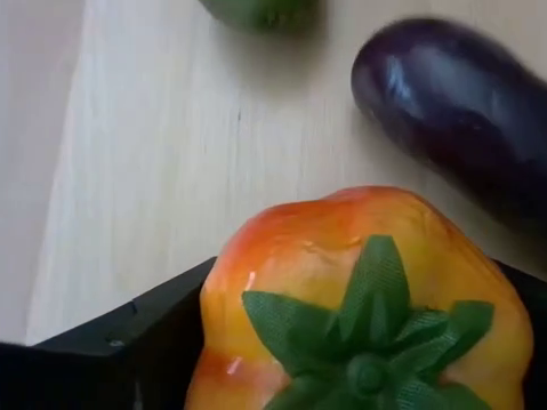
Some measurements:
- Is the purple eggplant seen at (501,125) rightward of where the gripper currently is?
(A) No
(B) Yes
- (B)
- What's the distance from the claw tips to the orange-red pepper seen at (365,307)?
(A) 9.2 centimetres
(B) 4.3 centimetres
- (B)
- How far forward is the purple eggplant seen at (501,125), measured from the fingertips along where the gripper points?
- 0.9 centimetres
